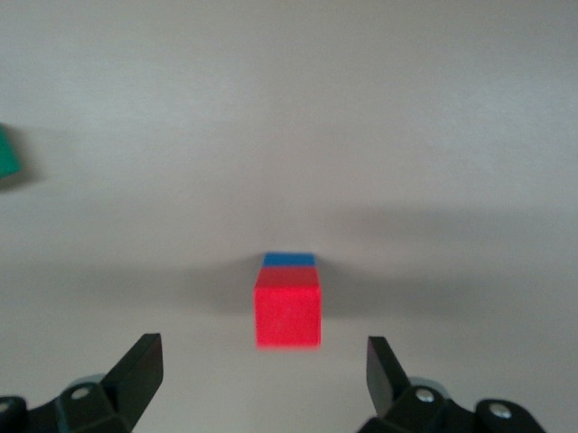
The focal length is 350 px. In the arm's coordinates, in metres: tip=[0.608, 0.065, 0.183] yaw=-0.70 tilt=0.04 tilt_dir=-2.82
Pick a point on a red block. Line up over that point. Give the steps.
Red block: pixel (287, 292)
Where the gripper would land: (281, 258)
Error right in the picture ≈ 0.007 m
Error up in the picture ≈ -0.008 m
Picture right, in the arm's axes = (cos(yaw), sin(yaw)) = (cos(-0.70), sin(-0.70)) = (0.765, -0.644)
Picture up, in the arm's axes = (-sin(yaw), cos(yaw)) = (0.644, 0.765)
Move = error right × picture right + error up × picture up = 0.007 × (0.765, -0.644) + (-0.008) × (0.644, 0.765) = (0.000, -0.011) m
Target = tip + move = (0.608, 0.065) + (0.000, -0.011) = (0.608, 0.054) m
Distance to move = √(0.000² + (-0.011)²) = 0.011 m
Lined up before the move (within 0.02 m)? 0.011 < 0.02, so yes
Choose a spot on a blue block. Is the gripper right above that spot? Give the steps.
Blue block: pixel (274, 259)
Where the gripper would land: (281, 258)
Error right in the picture ≈ -0.007 m
Error up in the picture ≈ -0.004 m
Picture right, in the arm's axes = (cos(yaw), sin(yaw)) = (cos(-0.70), sin(-0.70)) = (0.765, -0.644)
Picture up, in the arm's axes = (-sin(yaw), cos(yaw)) = (0.644, 0.765)
Move = error right × picture right + error up × picture up = -0.007 × (0.765, -0.644) + (-0.004) × (0.644, 0.765) = (-0.008, 0.001) m
Target = tip + move = (0.608, 0.065) + (-0.008, 0.001) = (0.600, 0.066) m
Distance to move = √((-0.008)² + 0.001²) = 0.008 m
Lined up (within 0.02 m)? 0.008 < 0.02, so yes
